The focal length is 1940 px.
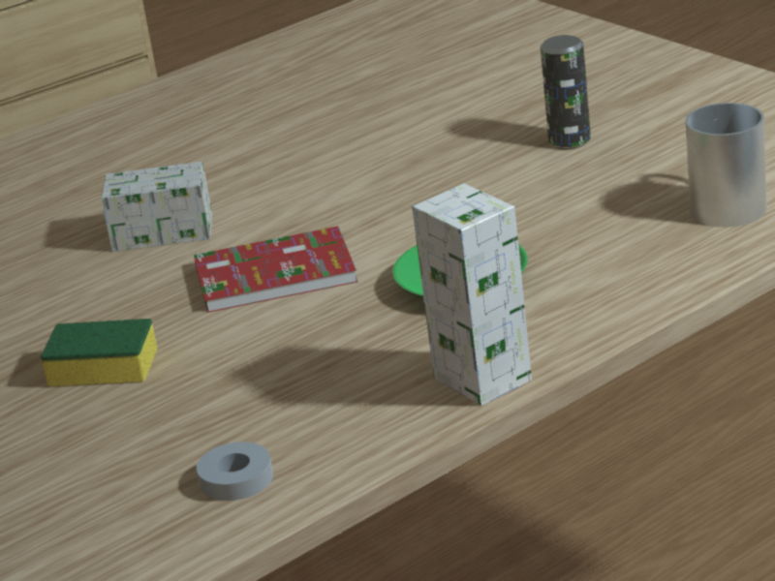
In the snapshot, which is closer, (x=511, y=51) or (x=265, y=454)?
(x=265, y=454)

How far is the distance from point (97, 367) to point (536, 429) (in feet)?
5.000

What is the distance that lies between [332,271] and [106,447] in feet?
1.205

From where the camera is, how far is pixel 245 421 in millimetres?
1945

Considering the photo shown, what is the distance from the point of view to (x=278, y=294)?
2.162 metres

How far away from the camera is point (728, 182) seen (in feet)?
7.065

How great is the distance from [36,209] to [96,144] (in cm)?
18.9

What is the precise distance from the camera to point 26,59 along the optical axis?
3327mm

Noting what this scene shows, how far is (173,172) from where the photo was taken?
2.315 meters

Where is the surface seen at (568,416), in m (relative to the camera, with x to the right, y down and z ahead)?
(0.322, 0.225, 3.460)

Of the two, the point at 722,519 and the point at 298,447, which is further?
the point at 722,519

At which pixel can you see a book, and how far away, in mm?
(274,268), 2192 mm

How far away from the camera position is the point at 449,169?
2.398 m

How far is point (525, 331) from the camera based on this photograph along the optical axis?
1.919 meters

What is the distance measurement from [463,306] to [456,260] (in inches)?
1.94

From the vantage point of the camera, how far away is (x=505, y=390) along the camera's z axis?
193.0cm

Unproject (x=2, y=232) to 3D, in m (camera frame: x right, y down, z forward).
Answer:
(-0.475, -0.071, 2.395)

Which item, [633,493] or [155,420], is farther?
[633,493]

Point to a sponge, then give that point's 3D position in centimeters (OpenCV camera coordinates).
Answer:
[99, 352], at (-30.0, 6.5, 202.4)
